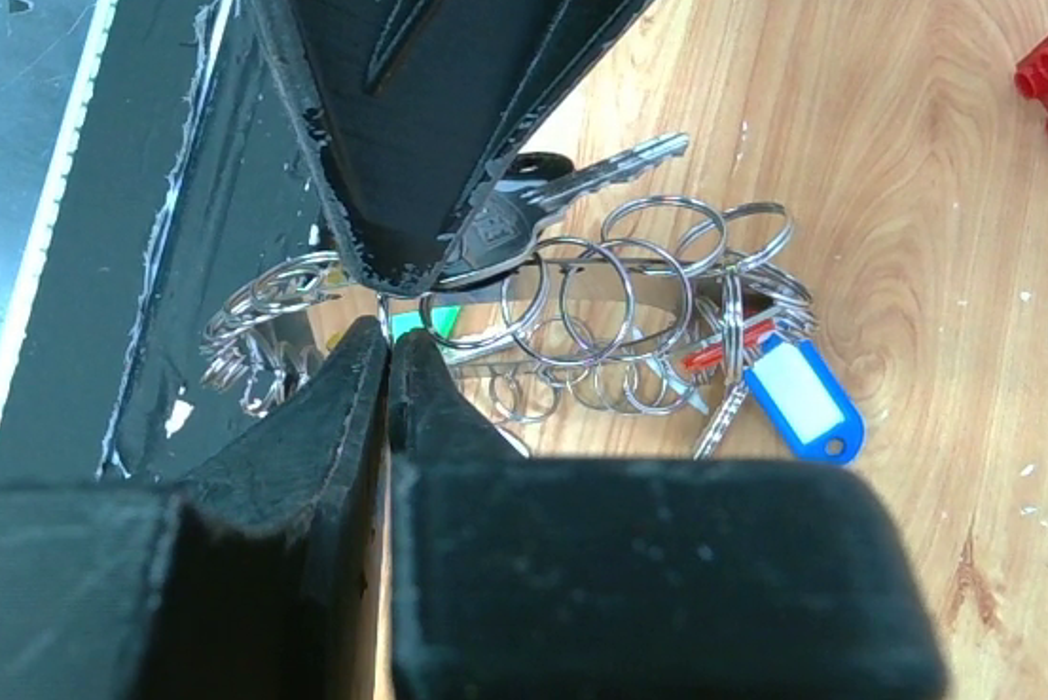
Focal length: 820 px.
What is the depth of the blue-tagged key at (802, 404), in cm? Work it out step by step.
True span ≈ 2.1 cm
Endpoints: (775, 423), (836, 382)
Span in pixels = √((836 − 775)² + (423 − 382)²) = 73 px
Depth = focal length × true span / span in pixels = 820 × 2.1 / 73 = 23.6 cm
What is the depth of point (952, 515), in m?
0.23
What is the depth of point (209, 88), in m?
0.32
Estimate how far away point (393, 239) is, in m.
0.12
